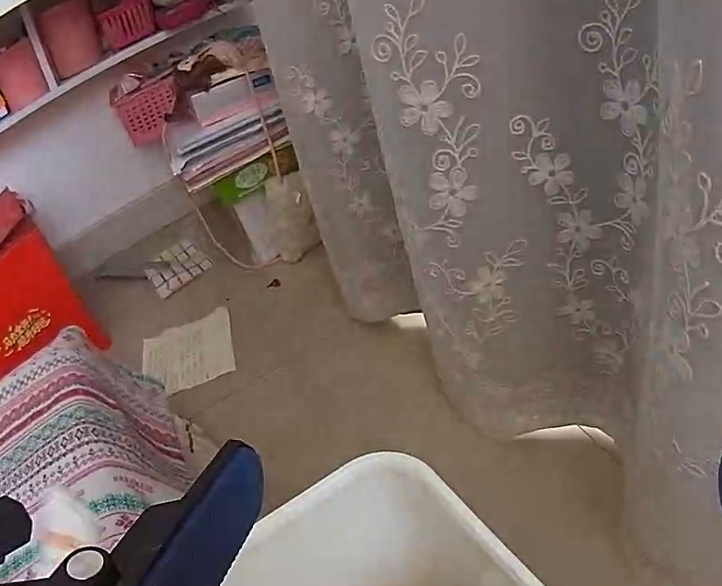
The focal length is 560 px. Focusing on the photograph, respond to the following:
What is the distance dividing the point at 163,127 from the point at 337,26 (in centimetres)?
54.1

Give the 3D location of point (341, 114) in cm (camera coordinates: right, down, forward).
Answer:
(-2.7, -20.0, 61.7)

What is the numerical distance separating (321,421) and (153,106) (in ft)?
2.31

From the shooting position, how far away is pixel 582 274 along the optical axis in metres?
0.44

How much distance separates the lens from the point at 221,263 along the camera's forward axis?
1118 millimetres

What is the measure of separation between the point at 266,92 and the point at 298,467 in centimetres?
59.0

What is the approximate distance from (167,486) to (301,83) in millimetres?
445

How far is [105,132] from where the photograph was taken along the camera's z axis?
3.812 ft

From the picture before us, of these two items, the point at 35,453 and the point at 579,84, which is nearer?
the point at 579,84

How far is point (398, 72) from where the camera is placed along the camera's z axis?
37.9cm

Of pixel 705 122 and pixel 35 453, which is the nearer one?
pixel 705 122

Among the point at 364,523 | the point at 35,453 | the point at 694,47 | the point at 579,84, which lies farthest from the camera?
the point at 35,453

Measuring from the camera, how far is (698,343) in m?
0.23

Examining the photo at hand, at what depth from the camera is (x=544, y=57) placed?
0.33 m

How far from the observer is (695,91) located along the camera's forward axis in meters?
0.17

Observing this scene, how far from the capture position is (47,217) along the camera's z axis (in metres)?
1.18

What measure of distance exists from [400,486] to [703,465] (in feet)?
0.65

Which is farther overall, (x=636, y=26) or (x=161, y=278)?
(x=161, y=278)

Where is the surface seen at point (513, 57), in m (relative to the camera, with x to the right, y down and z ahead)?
(0.095, -0.156, 0.339)

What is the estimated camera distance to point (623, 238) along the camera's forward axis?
39.0 centimetres

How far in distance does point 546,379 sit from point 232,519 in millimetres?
484

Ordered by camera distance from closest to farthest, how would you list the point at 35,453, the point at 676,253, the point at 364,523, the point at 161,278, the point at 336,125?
the point at 676,253 < the point at 364,523 < the point at 35,453 < the point at 336,125 < the point at 161,278

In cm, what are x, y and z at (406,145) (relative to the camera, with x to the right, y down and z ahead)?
(3.2, -11.2, 41.9)
